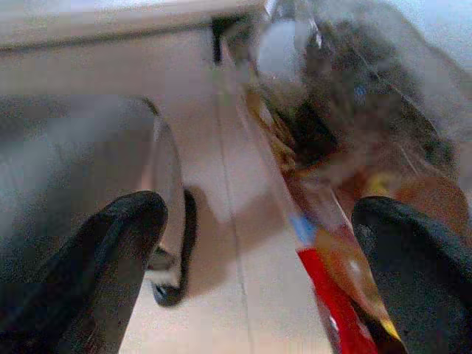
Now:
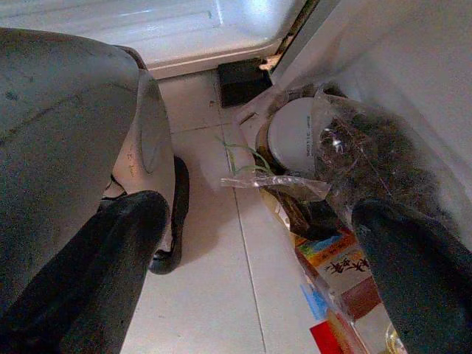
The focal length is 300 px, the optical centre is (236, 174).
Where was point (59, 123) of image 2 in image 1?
moved
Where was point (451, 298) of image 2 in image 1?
on the gripper
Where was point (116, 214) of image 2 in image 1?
on the gripper
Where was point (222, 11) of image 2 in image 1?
out of view
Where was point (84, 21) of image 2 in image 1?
out of view
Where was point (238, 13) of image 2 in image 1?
out of view
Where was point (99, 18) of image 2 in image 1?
out of view
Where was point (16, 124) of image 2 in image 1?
moved
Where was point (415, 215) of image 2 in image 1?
on the gripper
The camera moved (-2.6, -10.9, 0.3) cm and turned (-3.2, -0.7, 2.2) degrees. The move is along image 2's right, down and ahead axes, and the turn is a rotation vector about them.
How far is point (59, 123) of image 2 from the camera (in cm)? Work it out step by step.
In image 1: it moved, so can't triangulate
Estimated depth ≈ 11.4 cm
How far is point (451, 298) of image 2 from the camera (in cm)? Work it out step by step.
In image 1: it moves with the camera, so can't triangulate
Estimated depth ≈ 6.2 cm
